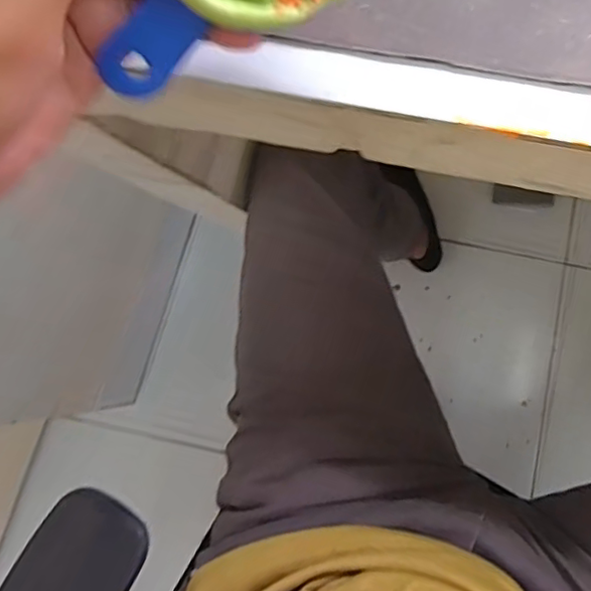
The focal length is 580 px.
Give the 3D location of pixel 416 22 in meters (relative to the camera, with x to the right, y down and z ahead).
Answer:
(0.048, -0.111, 0.217)

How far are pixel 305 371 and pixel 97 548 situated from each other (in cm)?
17.9

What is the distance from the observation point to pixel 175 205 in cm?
107.7

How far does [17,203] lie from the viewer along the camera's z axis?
0.74 m

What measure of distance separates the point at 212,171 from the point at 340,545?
12.23 inches

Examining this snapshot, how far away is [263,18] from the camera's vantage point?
0.574ft

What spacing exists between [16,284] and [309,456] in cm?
45.4

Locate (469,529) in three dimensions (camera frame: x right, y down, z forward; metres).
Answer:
(0.138, 0.172, 0.468)

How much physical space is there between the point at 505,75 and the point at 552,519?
437mm

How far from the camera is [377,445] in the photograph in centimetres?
55.2

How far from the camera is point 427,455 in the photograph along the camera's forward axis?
22.25 inches

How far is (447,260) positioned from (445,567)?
629 millimetres

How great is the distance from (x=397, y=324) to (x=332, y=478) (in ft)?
0.49

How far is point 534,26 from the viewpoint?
202mm

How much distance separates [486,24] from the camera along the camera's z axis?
0.684ft

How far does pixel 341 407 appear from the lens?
54.8 centimetres

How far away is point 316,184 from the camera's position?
1.700 feet

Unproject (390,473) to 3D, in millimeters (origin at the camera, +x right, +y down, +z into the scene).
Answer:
(91, 148, 545)
